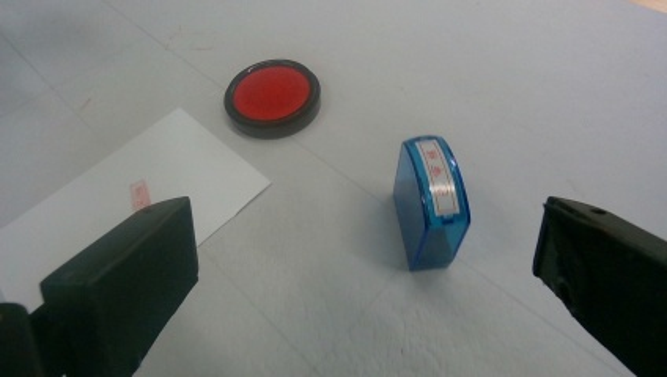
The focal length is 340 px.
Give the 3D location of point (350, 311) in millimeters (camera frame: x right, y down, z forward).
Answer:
(9, 62, 173)

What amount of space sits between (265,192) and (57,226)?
0.428 feet

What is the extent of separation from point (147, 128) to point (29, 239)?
0.328 ft

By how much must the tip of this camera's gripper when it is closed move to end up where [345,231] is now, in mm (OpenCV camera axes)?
(-1, 16, 84)

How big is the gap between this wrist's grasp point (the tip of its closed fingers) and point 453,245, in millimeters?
66

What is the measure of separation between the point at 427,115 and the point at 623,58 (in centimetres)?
16.4

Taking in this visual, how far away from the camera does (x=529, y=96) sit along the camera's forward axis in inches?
9.59

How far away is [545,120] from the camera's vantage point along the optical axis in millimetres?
231

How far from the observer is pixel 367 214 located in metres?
0.20

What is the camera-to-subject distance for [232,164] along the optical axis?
22.7 centimetres

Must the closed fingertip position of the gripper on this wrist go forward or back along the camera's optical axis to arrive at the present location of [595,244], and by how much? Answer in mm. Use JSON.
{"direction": "back", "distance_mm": 40}

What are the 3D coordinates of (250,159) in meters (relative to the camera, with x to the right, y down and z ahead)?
(-0.054, -0.020, 0.228)

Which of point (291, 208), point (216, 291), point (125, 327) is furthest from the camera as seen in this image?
point (291, 208)

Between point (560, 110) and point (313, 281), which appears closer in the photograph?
point (313, 281)

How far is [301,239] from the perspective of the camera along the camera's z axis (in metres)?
0.20

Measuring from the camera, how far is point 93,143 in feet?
0.80

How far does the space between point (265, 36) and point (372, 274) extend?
228 millimetres

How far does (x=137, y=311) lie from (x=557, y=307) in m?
0.18

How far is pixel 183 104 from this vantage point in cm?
26.0

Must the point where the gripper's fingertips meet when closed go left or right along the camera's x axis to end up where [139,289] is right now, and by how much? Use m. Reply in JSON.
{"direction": "left", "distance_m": 0.047}

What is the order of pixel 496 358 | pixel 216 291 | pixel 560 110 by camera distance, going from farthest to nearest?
pixel 560 110, pixel 216 291, pixel 496 358

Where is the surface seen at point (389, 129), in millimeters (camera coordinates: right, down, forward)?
(39, -41, 235)

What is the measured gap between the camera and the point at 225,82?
27.1 centimetres

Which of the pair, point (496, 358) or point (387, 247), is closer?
point (496, 358)

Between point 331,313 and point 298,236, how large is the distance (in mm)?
47

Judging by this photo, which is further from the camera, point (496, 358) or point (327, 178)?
point (327, 178)

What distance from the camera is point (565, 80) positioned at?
25.0 centimetres
